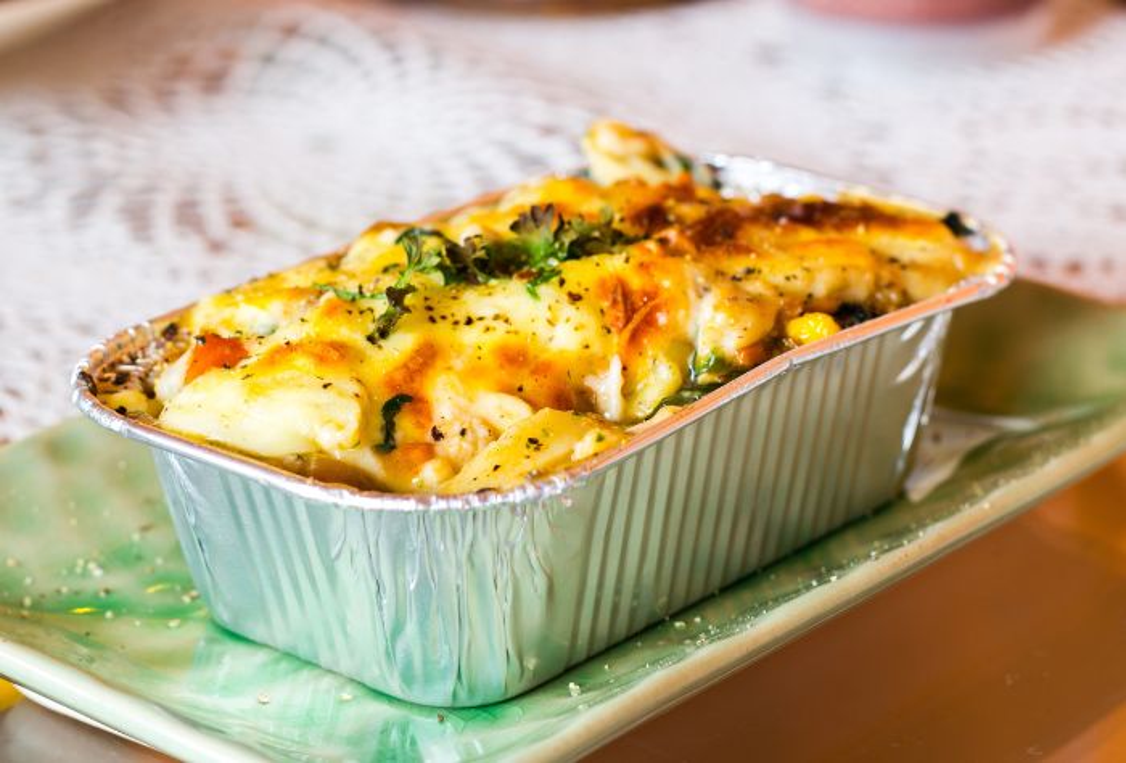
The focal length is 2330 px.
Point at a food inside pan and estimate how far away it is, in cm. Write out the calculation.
Location: (533, 322)
Edges: (102, 400), (964, 226)
Size in pixels = √((964 - 102)² + (400 - 226)²) = 879 px
True size ≈ 15.6 cm
Depth = focal length · true size / size in pixels = 2330 · 15.6 / 879 = 41.4 cm
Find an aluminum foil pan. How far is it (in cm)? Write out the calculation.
Location: (568, 523)
Edges: (208, 601), (1012, 272)
Size in pixels = √((1012 - 208)² + (601 - 272)²) = 869 px
True size ≈ 14.9 cm
Depth = focal length · true size / size in pixels = 2330 · 14.9 / 869 = 40.0 cm
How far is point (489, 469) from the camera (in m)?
0.377
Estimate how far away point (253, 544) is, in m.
0.398
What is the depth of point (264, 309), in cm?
41.9
